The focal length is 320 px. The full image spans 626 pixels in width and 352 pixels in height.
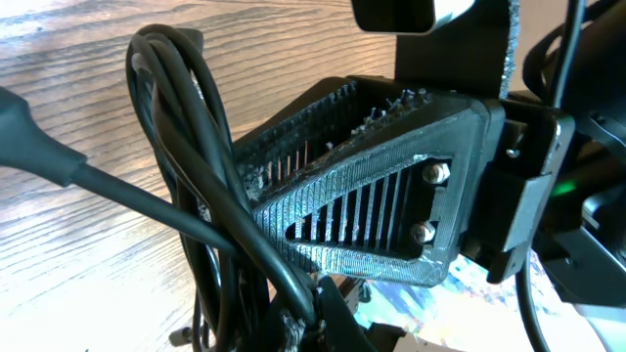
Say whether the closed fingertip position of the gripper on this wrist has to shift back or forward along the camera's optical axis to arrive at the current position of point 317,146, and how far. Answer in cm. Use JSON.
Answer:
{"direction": "forward", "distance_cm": 3.5}

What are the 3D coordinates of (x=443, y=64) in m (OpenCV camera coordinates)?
(0.055, -0.047, 0.133)

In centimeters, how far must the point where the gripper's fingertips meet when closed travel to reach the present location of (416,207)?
4.3

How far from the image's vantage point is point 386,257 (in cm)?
10.5

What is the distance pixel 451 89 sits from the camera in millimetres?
134

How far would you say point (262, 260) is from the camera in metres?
0.07

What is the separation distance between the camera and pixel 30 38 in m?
0.20

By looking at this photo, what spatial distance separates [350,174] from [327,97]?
0.05 m

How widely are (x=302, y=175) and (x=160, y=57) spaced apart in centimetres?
4.6

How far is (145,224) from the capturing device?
284mm

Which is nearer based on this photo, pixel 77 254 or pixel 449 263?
pixel 449 263

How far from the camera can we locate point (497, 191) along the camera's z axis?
4.30 inches

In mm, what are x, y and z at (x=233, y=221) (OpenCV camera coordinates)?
(-19, 10, 74)

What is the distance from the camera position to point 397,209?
106 millimetres

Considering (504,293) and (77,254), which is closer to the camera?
(77,254)

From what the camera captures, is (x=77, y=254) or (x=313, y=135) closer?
(x=313, y=135)

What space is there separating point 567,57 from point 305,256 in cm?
13.6

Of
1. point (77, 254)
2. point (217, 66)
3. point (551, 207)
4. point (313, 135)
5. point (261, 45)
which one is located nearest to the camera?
point (313, 135)

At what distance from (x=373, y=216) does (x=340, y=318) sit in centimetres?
4.3

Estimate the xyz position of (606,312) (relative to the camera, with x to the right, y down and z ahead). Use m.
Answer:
(0.173, 0.080, 0.187)

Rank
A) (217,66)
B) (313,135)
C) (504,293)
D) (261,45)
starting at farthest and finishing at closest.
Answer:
(504,293)
(261,45)
(217,66)
(313,135)

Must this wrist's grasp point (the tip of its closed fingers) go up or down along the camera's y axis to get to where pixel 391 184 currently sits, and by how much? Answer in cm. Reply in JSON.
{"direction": "up", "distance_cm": 3.1}

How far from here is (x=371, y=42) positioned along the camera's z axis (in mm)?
551

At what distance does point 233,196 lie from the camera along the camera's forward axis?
2.99 inches

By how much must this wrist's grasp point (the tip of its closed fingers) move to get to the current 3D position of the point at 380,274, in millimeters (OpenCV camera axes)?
(23, -1, 11)

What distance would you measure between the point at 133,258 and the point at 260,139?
235 mm
